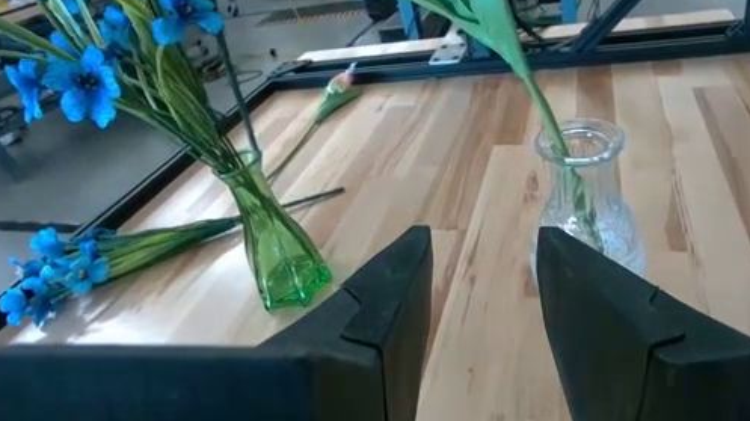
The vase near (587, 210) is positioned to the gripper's right.
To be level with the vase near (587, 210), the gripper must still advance 6.6 inches.
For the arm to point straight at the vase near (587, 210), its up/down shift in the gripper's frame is 2.6 inches down.
